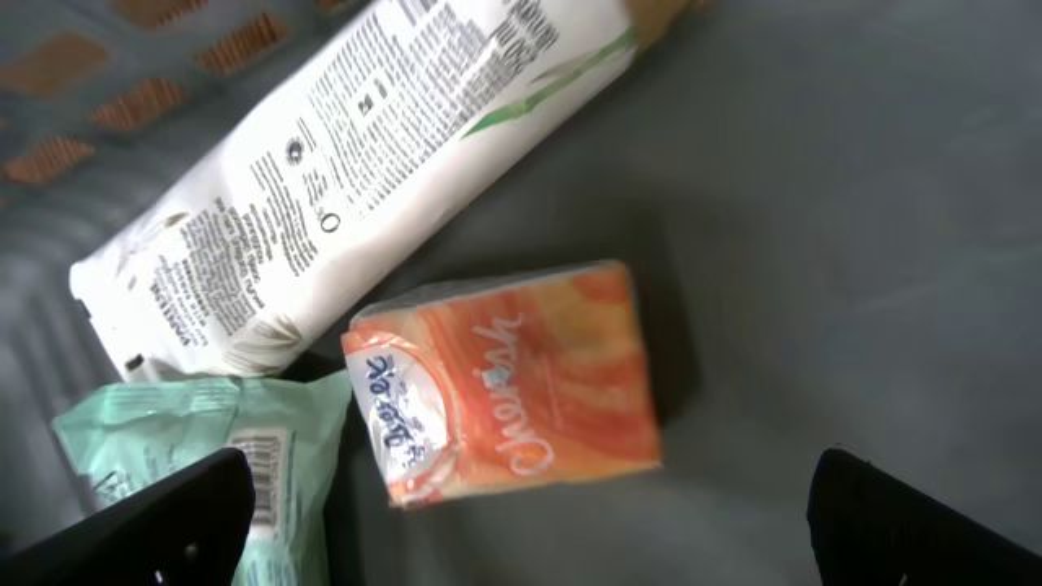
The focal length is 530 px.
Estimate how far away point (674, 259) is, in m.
0.153
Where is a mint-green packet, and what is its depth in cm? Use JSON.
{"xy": [189, 428], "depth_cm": 15.2}
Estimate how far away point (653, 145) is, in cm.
15.2
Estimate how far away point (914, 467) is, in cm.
14.3
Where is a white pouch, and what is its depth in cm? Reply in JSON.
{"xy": [341, 163], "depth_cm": 13.2}
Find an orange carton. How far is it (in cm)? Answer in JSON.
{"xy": [513, 383], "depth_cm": 13.3}
